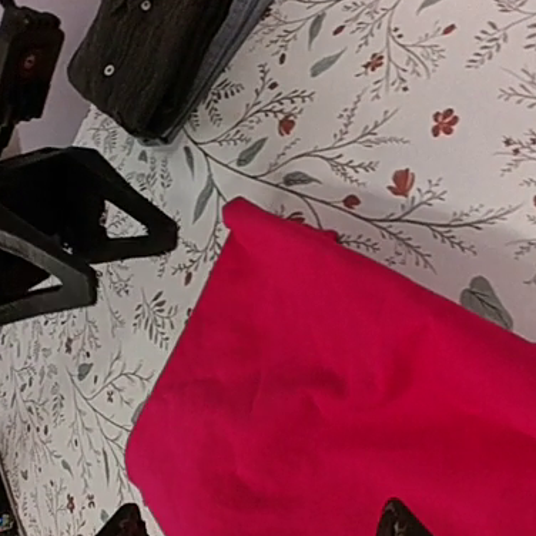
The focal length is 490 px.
Q: To nest the folded dark charcoal polo located at (168, 23) onto the tee located at (365, 422), which horizontal direction must the folded dark charcoal polo located at (168, 23) move as the camera sees it: right or left?
A: Right.
Q: If y increases upward from the bottom of the image, is the y of the folded dark charcoal polo located at (168, 23) minus the y of the tee located at (365, 422) negative or positive?
A: Positive.
Q: Splitting the image down the middle and listing items per half, on which half's list, left or right, does the tee located at (365, 422) not appear?
A: Left.
Q: In the camera image, does the folded dark charcoal polo located at (168, 23) fail to be on the gripper's left?
A: No.
Q: Reading the photo as a north-up map, which of the folded dark charcoal polo located at (168, 23) or the tee located at (365, 422) would you reach first when walking in from its southern edge?
A: The tee.
